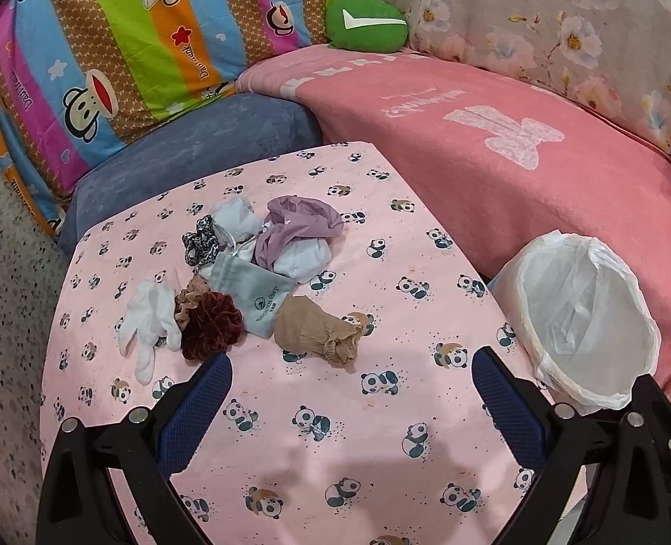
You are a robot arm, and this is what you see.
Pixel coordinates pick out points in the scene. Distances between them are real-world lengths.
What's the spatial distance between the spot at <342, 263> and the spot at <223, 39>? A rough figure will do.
Roughly 92 centimetres in a straight line.
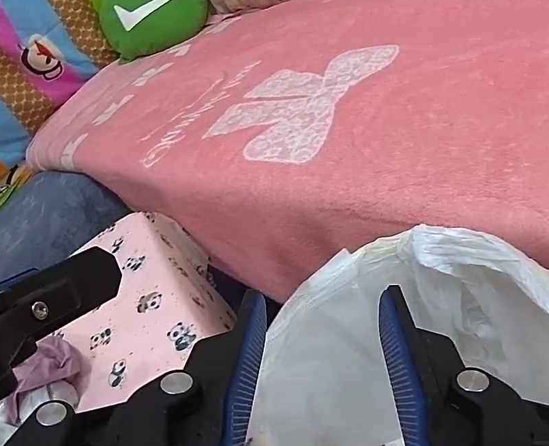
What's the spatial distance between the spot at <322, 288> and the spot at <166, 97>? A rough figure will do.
Roughly 62 centimetres in a straight line.
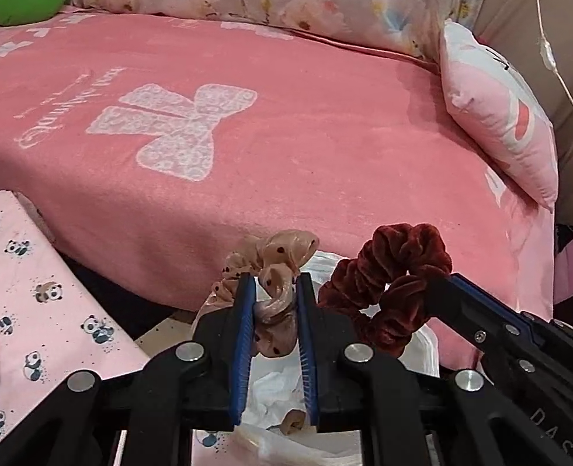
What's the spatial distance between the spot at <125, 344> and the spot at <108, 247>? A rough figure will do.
Roughly 22 centimetres in a straight line.
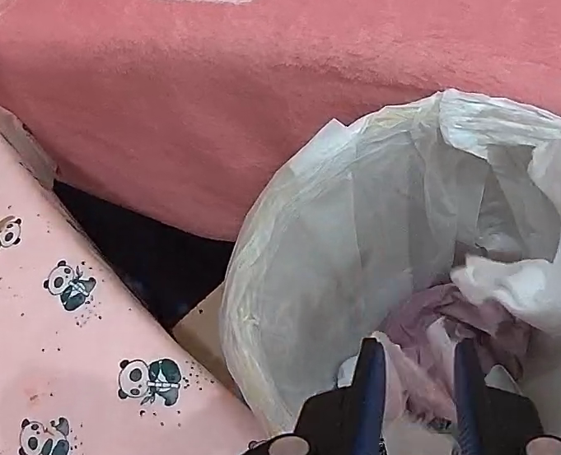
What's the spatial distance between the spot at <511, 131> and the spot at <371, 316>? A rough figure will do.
Roughly 20 centimetres in a straight line.
